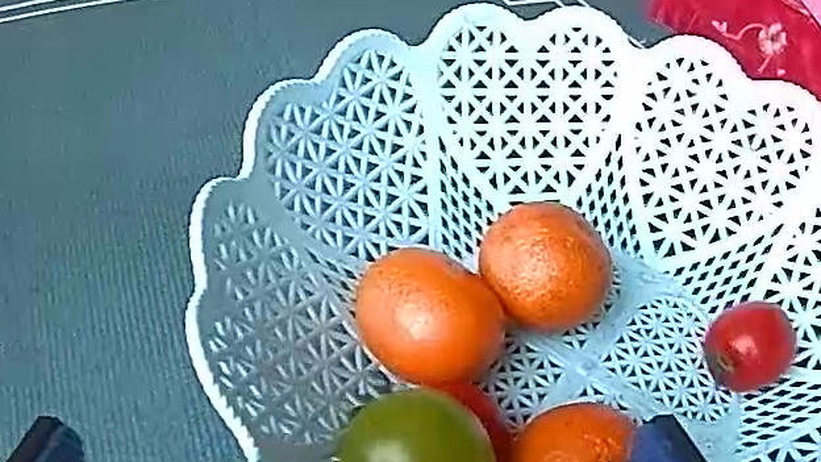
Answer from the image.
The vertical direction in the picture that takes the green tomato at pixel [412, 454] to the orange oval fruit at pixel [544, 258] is up.
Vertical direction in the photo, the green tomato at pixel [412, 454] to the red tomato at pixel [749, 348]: up.
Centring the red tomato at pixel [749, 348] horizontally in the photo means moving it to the left.
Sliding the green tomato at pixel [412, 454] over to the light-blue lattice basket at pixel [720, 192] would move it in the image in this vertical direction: up.
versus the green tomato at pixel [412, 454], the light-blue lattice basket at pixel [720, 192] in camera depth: farther
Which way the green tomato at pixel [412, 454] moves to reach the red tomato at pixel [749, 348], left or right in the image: right.
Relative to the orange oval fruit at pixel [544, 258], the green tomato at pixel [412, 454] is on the left in the image.
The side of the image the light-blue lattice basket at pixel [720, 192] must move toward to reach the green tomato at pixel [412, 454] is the left.
